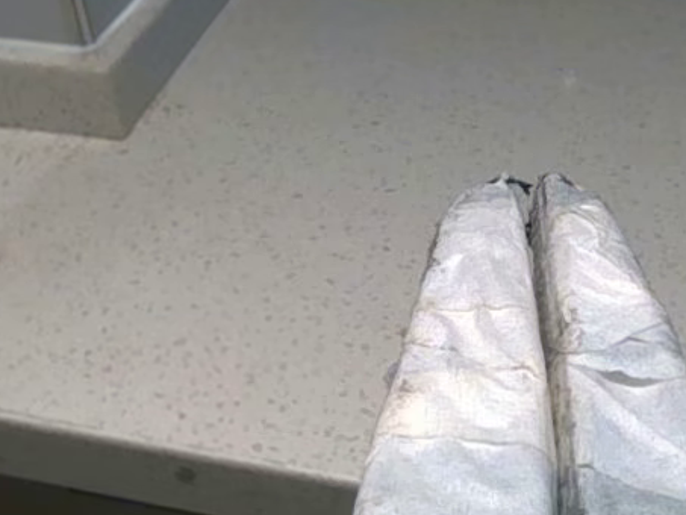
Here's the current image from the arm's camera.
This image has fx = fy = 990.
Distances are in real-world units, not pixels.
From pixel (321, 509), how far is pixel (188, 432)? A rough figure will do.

about 0.06 m

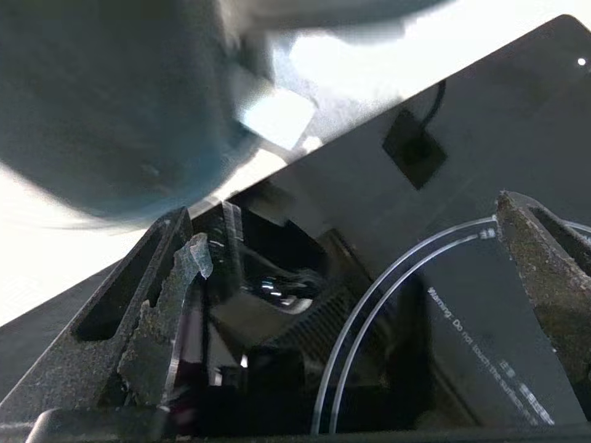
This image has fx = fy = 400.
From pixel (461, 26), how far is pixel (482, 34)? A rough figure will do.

about 0.01 m

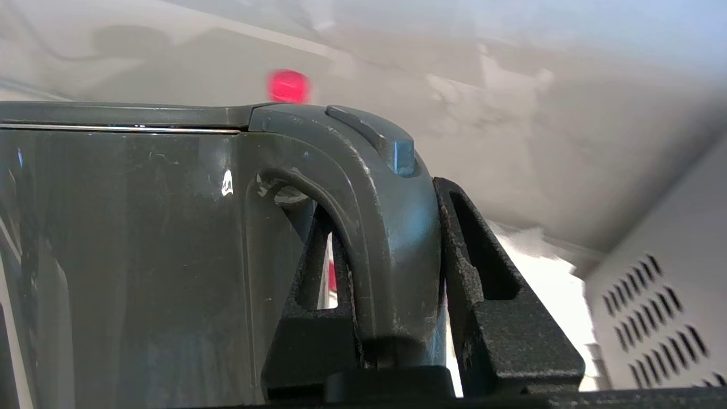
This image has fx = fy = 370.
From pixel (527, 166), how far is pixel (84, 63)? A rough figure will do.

about 0.56 m

